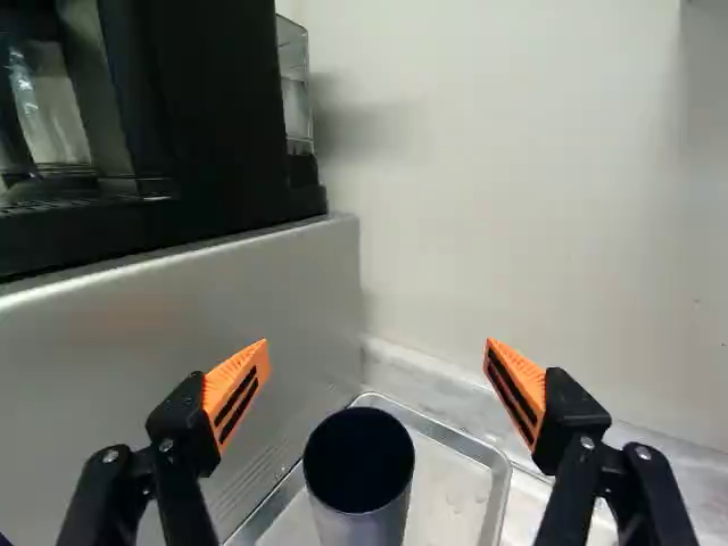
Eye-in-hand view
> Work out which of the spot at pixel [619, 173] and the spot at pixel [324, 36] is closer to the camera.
The spot at pixel [619, 173].
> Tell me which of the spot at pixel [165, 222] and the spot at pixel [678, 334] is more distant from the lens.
The spot at pixel [678, 334].
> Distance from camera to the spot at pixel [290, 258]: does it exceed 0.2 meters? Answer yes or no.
Yes.
